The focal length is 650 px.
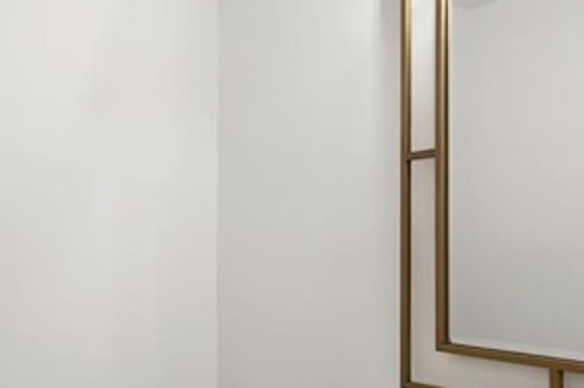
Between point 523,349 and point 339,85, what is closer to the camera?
point 523,349

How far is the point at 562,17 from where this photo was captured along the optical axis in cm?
144

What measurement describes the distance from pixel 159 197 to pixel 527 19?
49.7 inches

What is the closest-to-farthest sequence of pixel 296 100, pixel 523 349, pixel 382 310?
pixel 523 349, pixel 382 310, pixel 296 100

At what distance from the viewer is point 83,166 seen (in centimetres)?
206

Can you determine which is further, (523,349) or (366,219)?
(366,219)

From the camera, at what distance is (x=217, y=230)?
2359 millimetres

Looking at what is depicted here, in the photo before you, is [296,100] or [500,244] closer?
[500,244]

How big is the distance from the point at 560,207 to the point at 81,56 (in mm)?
1479

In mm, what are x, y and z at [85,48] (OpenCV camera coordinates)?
(-675, -471, 2092)

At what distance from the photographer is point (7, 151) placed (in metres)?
1.91

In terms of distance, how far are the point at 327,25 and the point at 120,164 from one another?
0.79m

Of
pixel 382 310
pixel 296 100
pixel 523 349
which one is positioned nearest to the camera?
pixel 523 349

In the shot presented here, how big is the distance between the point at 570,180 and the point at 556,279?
0.21 m

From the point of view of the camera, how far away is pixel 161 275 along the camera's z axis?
2202 mm

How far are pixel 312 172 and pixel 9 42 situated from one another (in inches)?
39.5

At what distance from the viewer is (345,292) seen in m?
1.85

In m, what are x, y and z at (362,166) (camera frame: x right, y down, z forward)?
(0.19, -0.07, 1.83)

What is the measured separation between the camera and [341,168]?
189cm

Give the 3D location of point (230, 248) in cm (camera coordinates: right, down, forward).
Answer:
(-23, 20, 229)

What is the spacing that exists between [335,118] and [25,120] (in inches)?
37.1

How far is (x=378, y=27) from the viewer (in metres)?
1.81

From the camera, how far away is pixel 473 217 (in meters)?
1.56
